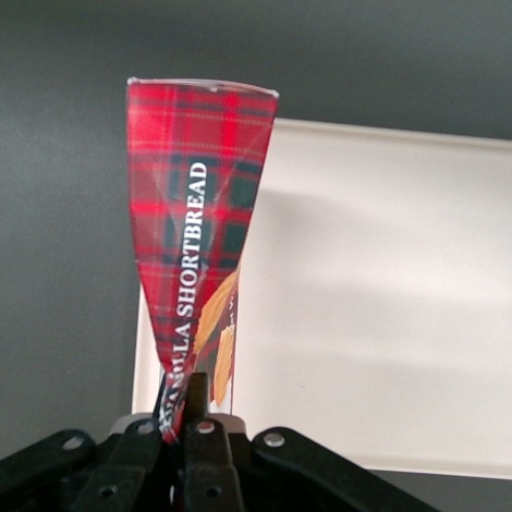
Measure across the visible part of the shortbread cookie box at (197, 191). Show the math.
Actual size ~ 8.0 cm
Opposite edges: (189, 373), (202, 82)
Size in the image = sqrt((202 - 189)**2 + (373 - 82)**2) = 291 px
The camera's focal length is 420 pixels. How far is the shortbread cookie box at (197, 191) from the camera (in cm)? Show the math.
Depth = focal length * actual size / size in the image = 420 * 8.0 / 291 = 11.5 cm
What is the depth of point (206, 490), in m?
0.085
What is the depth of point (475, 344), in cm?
33.9
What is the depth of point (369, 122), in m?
0.322
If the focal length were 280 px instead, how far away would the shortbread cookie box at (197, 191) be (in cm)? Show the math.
Depth = focal length * actual size / size in the image = 280 * 8.0 / 291 = 7.7 cm
